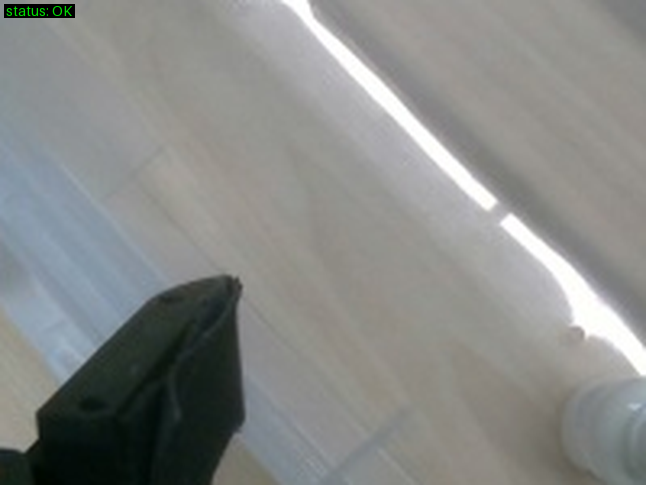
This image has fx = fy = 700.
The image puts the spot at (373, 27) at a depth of ten inches.
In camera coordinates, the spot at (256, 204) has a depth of nine inches.
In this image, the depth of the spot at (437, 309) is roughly nine inches.
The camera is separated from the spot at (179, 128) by ten inches.
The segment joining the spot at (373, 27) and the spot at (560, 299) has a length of four inches.
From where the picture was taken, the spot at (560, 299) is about nine inches away.
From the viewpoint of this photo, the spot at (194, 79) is ten inches away.
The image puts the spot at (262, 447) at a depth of nine inches.
